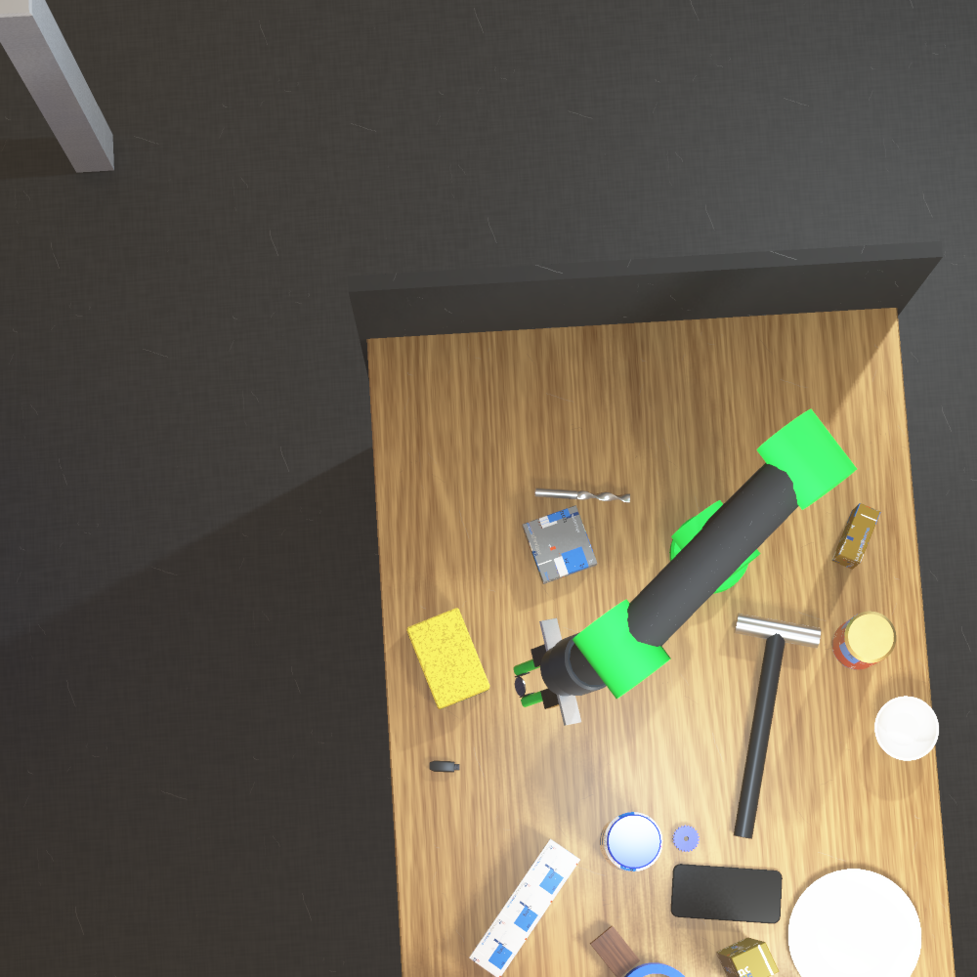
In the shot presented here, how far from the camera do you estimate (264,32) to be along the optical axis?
4.40 m

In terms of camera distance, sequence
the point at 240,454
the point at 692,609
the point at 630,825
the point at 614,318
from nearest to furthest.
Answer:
the point at 692,609, the point at 630,825, the point at 614,318, the point at 240,454

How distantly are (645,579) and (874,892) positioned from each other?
1.648ft

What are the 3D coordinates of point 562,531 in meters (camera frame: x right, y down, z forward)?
(0.097, 0.057, 3.310)

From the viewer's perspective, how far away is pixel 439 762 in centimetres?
328.4

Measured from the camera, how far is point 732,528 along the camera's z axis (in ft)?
9.40

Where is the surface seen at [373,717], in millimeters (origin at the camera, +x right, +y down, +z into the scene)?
(-192, 384, 4222)

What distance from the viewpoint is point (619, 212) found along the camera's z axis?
4352mm

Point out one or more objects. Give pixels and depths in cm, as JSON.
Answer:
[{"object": "jar", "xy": [631, 841], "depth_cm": 313.4}, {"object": "box", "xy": [856, 535], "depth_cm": 326.6}]

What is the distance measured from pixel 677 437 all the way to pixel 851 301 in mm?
291

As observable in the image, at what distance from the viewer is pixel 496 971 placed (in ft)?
10.55

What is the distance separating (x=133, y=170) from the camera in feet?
14.31

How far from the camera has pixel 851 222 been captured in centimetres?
435.1

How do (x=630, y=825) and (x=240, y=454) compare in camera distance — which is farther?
(x=240, y=454)

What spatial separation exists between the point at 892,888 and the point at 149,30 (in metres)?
2.07

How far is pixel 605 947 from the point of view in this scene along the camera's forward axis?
3.23 metres

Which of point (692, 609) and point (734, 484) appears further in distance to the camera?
point (734, 484)

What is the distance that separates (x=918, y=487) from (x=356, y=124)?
1.15 m
